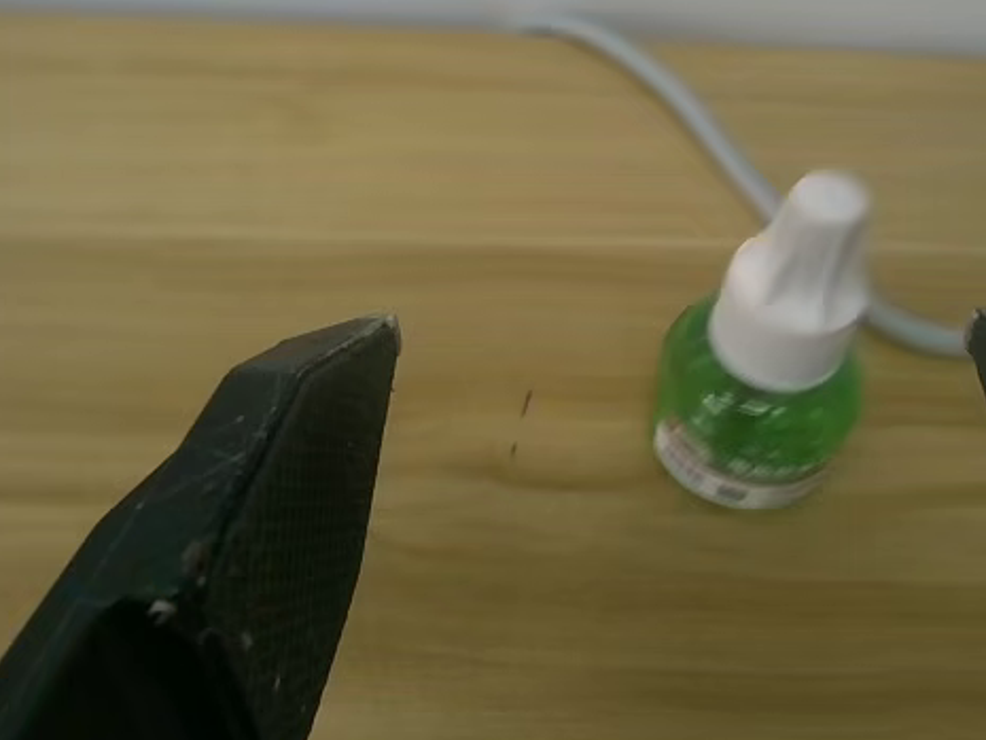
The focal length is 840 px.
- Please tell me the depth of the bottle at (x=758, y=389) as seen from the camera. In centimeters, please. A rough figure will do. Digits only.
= 15
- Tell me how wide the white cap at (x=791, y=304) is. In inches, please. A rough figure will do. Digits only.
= 1
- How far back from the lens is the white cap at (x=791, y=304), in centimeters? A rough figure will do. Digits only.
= 14
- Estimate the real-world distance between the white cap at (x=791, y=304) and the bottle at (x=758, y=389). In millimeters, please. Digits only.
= 22
